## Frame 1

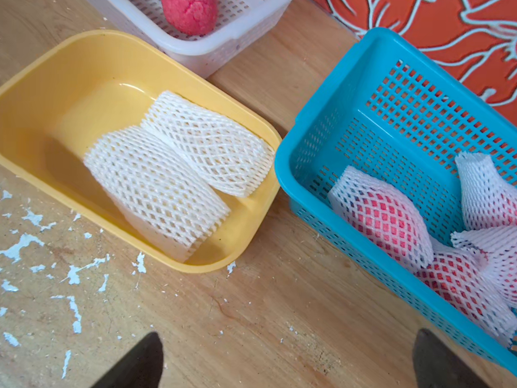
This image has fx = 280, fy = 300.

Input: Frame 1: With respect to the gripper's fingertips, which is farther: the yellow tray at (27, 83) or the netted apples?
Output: yellow tray
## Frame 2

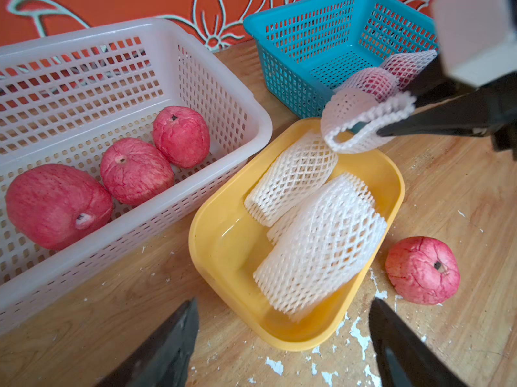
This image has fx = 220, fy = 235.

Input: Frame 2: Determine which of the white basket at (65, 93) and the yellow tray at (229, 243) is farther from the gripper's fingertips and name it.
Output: white basket
